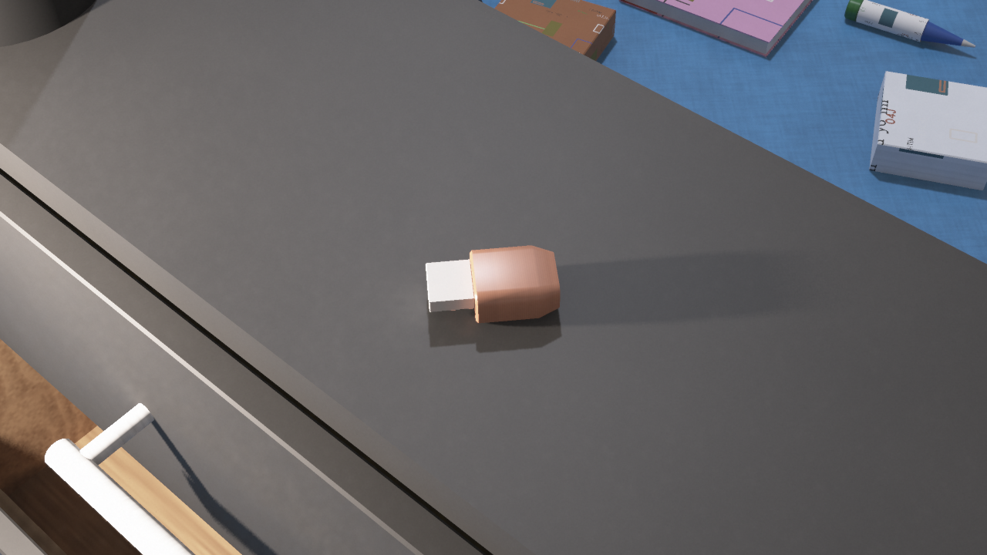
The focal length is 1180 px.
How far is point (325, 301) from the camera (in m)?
0.335
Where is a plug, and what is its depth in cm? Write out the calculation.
Pixel: (496, 284)
Endpoints: (428, 290), (558, 279)
Size in the image = sqrt((558 - 428)^2 + (290 - 279)^2) = 130 px
Physical size: about 3.6 cm
Distance from the camera = focal length * physical size / size in the image = 1180 * 3.6 / 130 = 32.7 cm
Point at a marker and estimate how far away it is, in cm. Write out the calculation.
Pixel: (901, 23)
Endpoints: (847, 6), (974, 46)
Size in the image = sqrt((974 - 847)^2 + (46 - 6)^2) = 133 px
Physical size: about 10.0 cm
Distance from the camera = focal length * physical size / size in the image = 1180 * 10.0 / 133 = 88.7 cm
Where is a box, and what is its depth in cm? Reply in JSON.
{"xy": [931, 130], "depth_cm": 81.1}
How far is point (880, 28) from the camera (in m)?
0.919
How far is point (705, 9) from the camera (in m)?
0.921
